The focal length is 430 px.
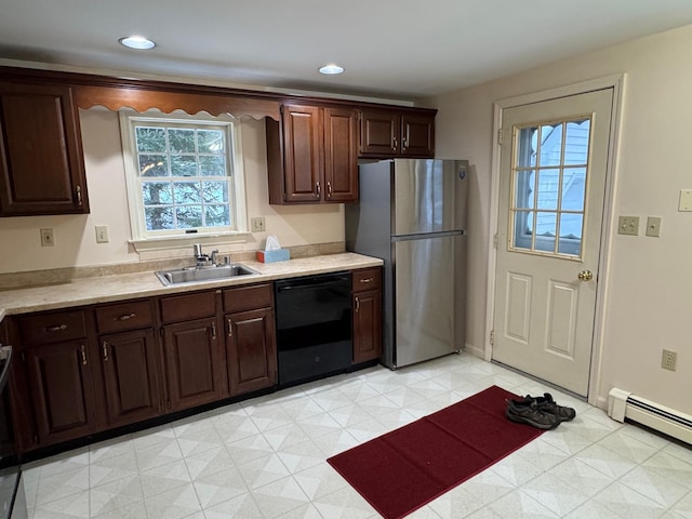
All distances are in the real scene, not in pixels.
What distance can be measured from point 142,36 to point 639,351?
3323 millimetres

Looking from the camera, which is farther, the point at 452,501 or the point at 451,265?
the point at 451,265

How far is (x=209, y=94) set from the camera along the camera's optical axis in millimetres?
2836

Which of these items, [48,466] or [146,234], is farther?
[146,234]

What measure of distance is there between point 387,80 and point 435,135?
0.80m

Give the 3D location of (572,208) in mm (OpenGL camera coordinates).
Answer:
(1502, 341, -2826)

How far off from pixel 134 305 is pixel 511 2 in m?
2.48

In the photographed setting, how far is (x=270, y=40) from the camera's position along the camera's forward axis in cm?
233

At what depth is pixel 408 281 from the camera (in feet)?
10.8

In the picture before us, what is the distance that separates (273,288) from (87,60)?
180 cm

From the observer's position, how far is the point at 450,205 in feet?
11.1

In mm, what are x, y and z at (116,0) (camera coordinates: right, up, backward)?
(-968, 1091, -1796)

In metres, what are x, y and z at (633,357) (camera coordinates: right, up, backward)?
(1.75, -0.60, -2.59)

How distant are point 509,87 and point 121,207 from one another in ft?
9.50

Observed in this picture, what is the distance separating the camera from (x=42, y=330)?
2.23 m

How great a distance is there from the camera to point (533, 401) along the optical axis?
2.74m

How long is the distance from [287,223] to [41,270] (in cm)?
170

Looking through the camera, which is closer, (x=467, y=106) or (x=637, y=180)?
(x=637, y=180)

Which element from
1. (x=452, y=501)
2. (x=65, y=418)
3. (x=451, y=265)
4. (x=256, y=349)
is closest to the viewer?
(x=452, y=501)

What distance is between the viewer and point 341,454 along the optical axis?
2.33 meters

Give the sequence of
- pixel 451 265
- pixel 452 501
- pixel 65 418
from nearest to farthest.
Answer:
pixel 452 501 < pixel 65 418 < pixel 451 265

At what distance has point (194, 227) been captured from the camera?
10.6 ft

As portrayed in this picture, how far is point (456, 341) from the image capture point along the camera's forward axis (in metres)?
3.64
